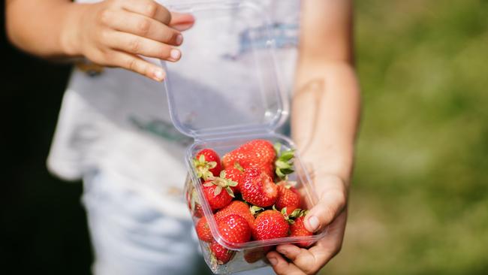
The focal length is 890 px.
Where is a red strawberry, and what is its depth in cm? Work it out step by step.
Position in the image: (253, 156)
Endpoints: (222, 158), (275, 155)
Size in pixels = √((275 - 222)² + (158 - 155)²) = 53 px
Physical size ≈ 4.1 cm
Distance = focal length × physical size / size in pixels = 890 × 4.1 / 53 = 68.8 cm
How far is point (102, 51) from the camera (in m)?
0.674
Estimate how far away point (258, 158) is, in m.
0.682
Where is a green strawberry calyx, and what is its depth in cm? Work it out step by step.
Position in the image: (221, 184)
Endpoints: (203, 183), (236, 185)
Size in pixels = √((236 - 203)² + (185 - 183)²) = 33 px
Physical size ≈ 2.4 cm
Distance = focal length × physical size / size in pixels = 890 × 2.4 / 33 = 64.7 cm
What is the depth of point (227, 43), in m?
0.784
